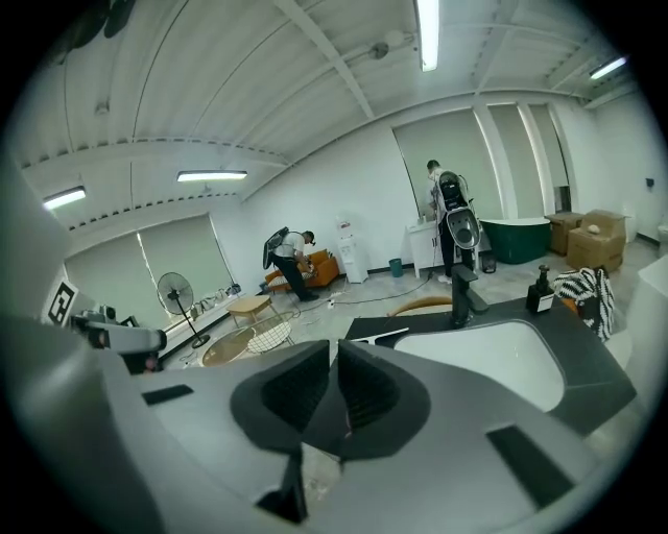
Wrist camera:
### Determine whether the surface at x=373, y=134 is positioned at a distance of less than 1.2 m from the camera.
[A] Yes [B] No
B

### Give me the depth of the surface at x=361, y=298.
[A] 2.24 m [B] 1.39 m
A

### Can you see whether the surface at x=318, y=226 or the surface at x=425, y=143 is farther from the camera?
[A] the surface at x=318, y=226 [B] the surface at x=425, y=143
A

### How far off is the surface at x=358, y=121 from whoever took this picture?
[A] 2.03 m [B] 0.93 m [C] 9.73 m [D] 4.44 m
A

### Which is closer: the surface at x=209, y=345, the surface at x=364, y=322?
[A] the surface at x=364, y=322 [B] the surface at x=209, y=345
A

